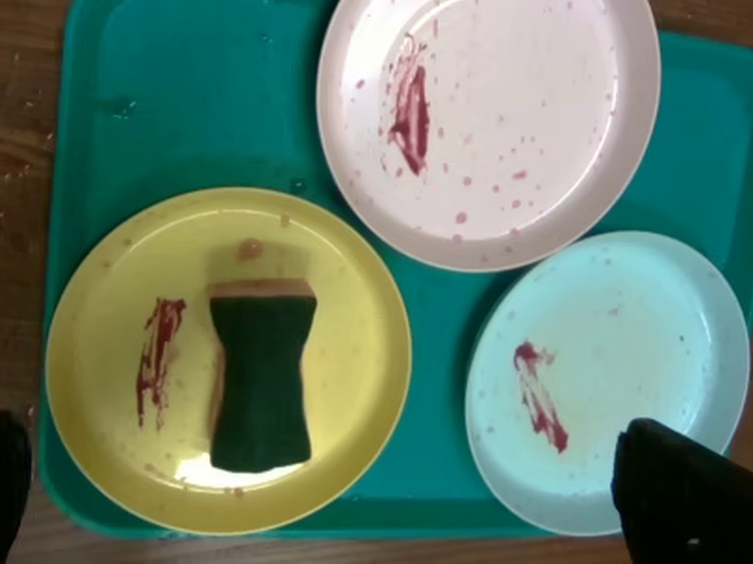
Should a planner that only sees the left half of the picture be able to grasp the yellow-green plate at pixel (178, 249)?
Yes
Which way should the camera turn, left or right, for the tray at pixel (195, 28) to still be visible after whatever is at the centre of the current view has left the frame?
Left
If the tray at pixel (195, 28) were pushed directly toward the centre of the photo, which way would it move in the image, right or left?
Right
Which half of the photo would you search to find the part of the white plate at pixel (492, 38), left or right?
Right
